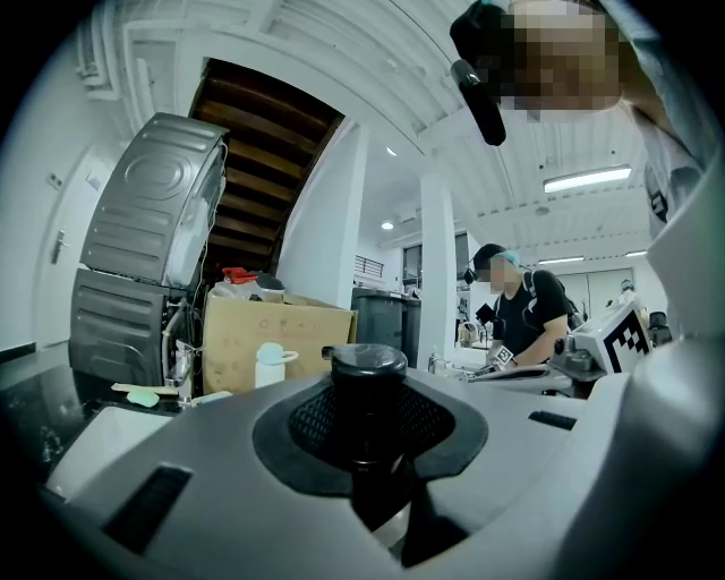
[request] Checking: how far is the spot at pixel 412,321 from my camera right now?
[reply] around 173cm
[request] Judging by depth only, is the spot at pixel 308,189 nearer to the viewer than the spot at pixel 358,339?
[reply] no
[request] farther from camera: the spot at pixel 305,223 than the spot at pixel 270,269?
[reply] no
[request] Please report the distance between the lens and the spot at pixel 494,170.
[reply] around 158cm
